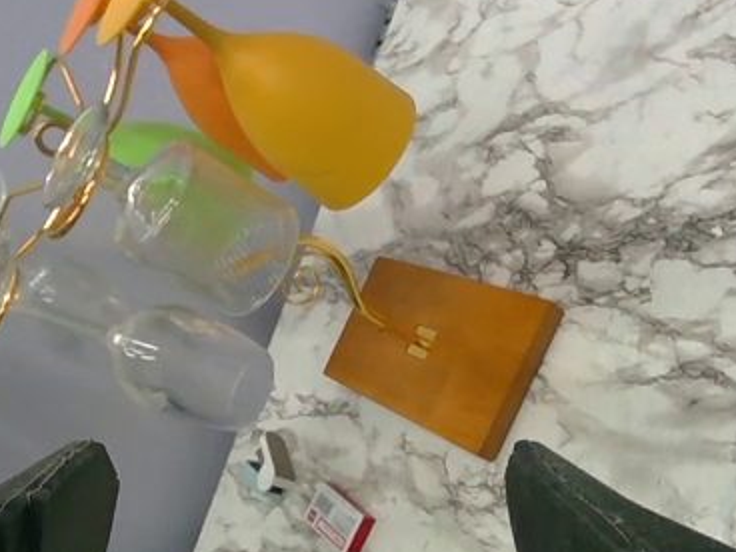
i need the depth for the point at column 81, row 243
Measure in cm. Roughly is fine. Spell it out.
seventy-six centimetres
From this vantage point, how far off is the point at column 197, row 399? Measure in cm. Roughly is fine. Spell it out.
forty-five centimetres
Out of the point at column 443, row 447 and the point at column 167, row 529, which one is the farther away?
the point at column 167, row 529
